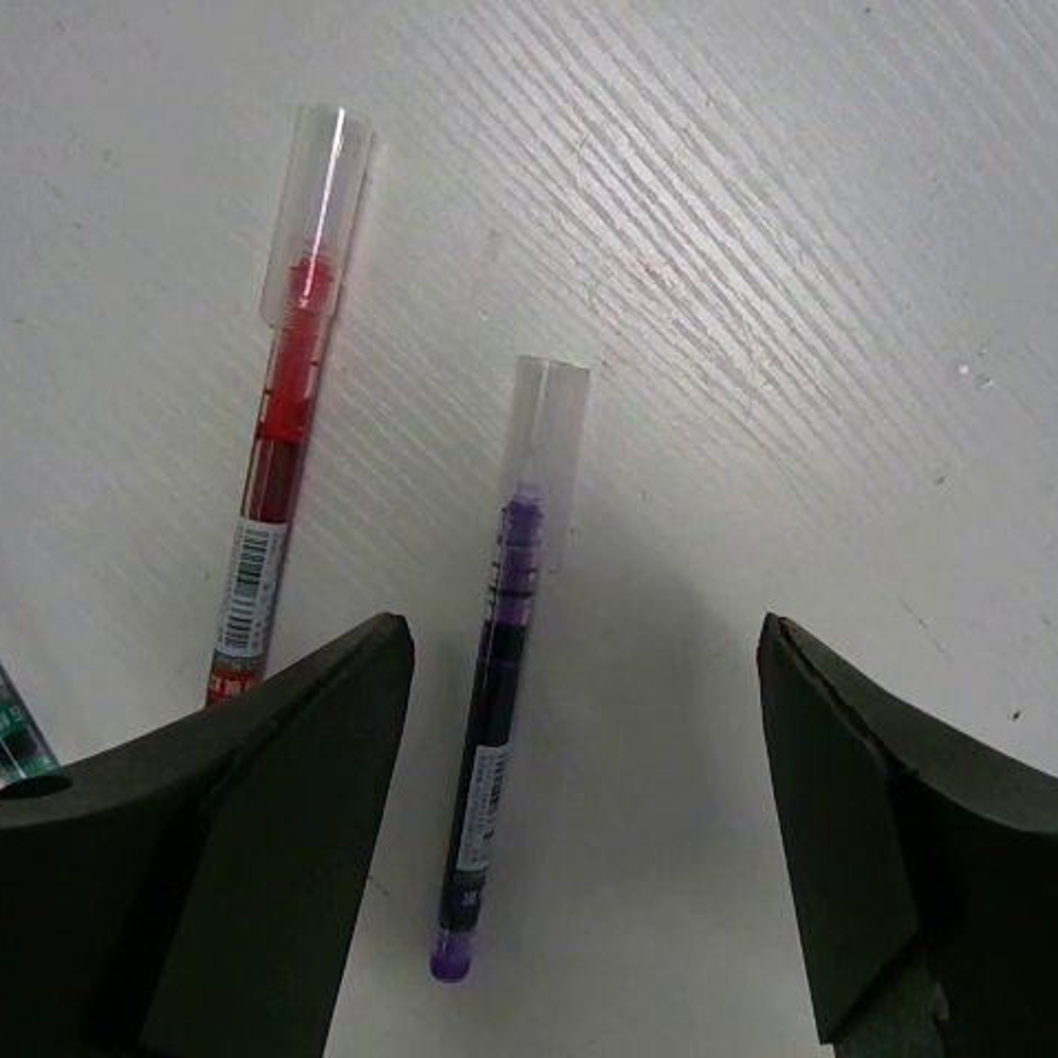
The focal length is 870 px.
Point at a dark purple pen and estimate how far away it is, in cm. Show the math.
Location: (547, 397)
Opposite edges: (465, 975), (554, 362)
Apparent size = sqrt((554 - 465)**2 + (975 - 362)**2) = 619 px
True size ~ 14.0 cm
Depth = focal length * true size / apparent size = 870 * 14.0 / 619 = 19.7 cm
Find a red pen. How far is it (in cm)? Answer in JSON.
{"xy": [333, 137], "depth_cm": 17.2}
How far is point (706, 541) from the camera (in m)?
0.19
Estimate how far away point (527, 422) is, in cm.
18.2
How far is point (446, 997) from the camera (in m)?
0.20
